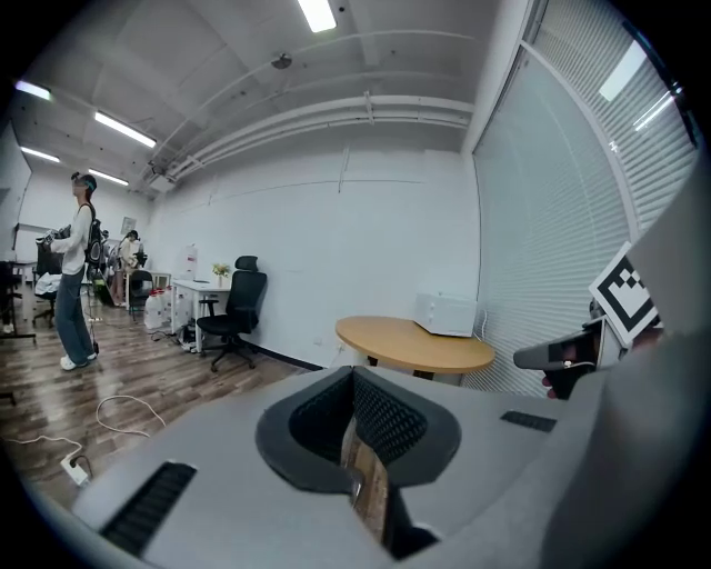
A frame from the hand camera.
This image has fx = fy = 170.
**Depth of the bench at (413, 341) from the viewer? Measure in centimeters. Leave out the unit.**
83.5

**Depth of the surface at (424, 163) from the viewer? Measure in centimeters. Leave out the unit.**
152.5

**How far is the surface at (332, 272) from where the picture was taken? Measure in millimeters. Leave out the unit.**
1712

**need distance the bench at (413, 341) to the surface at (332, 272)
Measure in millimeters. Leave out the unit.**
1116

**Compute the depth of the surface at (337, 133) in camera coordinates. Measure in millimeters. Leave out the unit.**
1753

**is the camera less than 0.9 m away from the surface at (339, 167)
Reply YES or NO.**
NO

